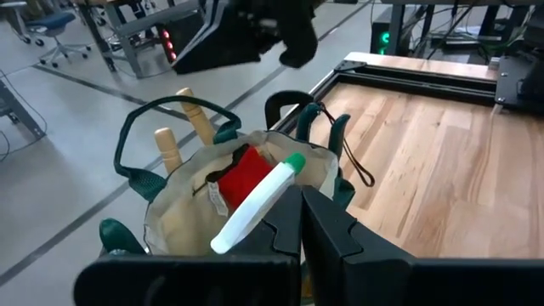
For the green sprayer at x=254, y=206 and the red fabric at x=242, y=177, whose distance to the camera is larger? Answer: The red fabric.
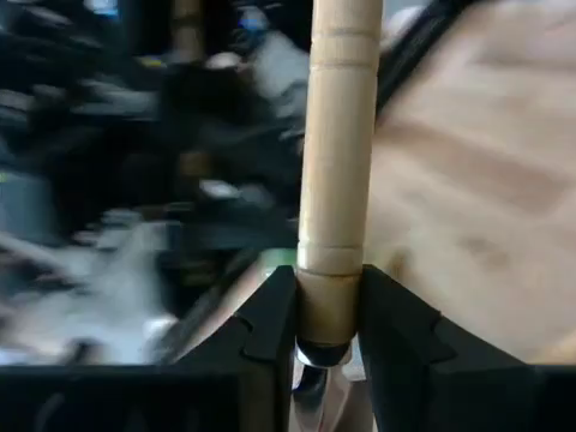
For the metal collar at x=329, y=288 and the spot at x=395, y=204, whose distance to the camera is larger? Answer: The spot at x=395, y=204.
